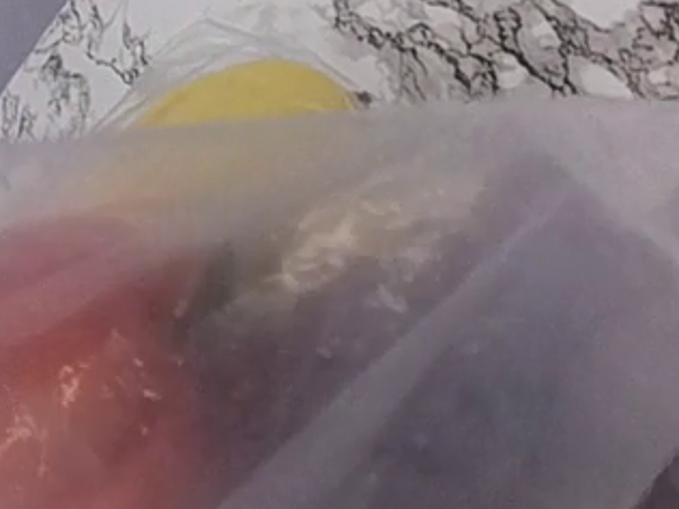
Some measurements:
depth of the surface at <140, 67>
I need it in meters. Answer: 0.330 m
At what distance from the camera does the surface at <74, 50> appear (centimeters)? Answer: 38.2 cm
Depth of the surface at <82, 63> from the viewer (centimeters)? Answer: 36.9 cm
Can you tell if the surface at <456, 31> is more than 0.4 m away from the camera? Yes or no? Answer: no
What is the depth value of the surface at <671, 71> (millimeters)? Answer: 179 mm
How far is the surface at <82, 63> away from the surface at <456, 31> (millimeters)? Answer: 226 mm
